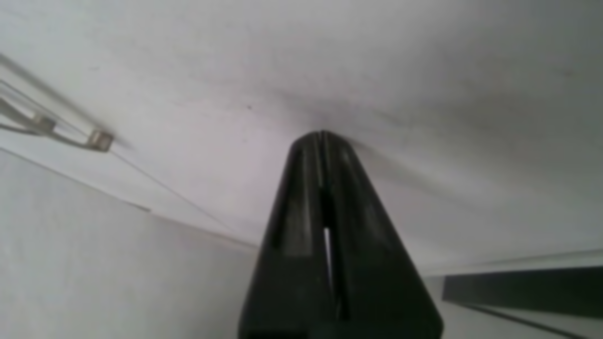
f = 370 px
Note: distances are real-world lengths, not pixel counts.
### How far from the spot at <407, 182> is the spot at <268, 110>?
0.083 m

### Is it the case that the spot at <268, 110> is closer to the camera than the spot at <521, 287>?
yes

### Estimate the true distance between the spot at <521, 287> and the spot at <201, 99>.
0.543 m

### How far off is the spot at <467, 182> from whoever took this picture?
0.173 m

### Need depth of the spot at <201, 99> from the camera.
0.179 m

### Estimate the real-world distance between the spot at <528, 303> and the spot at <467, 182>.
0.434 m

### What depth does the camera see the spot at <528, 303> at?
0.497 m

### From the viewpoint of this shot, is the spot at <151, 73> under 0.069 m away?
no

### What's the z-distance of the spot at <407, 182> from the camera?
0.194 m

